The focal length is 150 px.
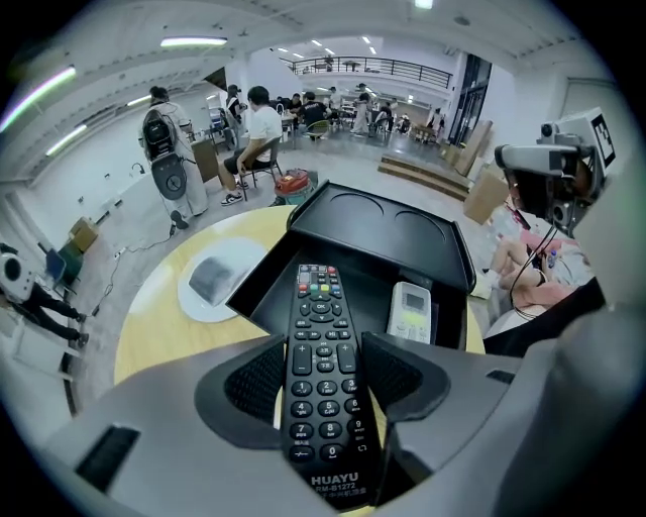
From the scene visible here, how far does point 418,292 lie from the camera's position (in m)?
0.18

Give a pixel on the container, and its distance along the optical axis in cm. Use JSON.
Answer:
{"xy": [348, 288], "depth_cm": 19.9}

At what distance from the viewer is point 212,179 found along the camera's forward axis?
2.22m

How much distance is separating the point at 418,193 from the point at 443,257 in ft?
8.51

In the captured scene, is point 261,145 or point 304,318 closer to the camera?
point 304,318

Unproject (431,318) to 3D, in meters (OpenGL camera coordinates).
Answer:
(0.155, -0.080, -0.179)

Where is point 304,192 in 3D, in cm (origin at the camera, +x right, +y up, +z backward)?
(-13.6, 57.1, -119.0)

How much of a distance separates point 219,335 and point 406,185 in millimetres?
2918

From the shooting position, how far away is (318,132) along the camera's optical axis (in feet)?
8.18

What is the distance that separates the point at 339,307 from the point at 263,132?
165.2 cm

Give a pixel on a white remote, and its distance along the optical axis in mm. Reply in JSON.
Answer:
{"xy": [411, 312], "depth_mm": 163}

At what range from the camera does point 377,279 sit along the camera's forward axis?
0.671ft

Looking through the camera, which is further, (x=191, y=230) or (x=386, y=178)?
(x=386, y=178)

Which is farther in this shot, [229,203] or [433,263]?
[229,203]

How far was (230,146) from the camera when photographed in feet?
11.85

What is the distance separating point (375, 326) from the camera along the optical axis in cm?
17.2

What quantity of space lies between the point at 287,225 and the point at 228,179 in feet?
5.86

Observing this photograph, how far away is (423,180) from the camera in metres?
2.25

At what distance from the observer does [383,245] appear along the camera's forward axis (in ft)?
0.57

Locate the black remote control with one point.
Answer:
(321, 385)
